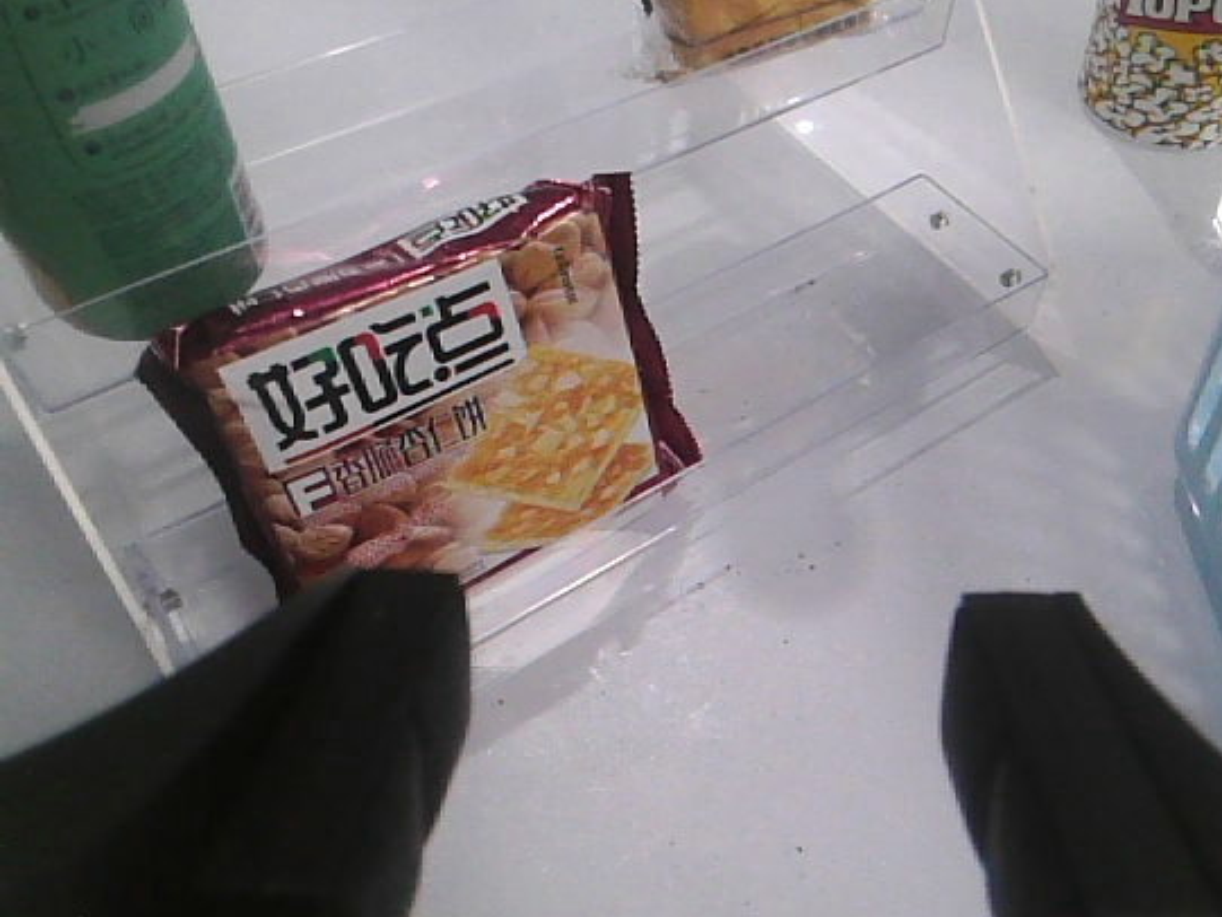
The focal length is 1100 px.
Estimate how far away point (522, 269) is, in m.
0.32
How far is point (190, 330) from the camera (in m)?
0.29
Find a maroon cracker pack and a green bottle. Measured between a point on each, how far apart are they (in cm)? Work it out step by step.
Maroon cracker pack: pixel (448, 398), depth ≈ 32.7 cm
Green bottle: pixel (123, 179), depth ≈ 28.3 cm
Gap in the image plane ≈ 9.0 cm
Depth gap = 32.7 - 28.3 = 4.4 cm
Distance = √(gap in the image plane² + depth gap²) = √(9.0² + 4.4²) = 10.0 cm
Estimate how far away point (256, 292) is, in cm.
30.1
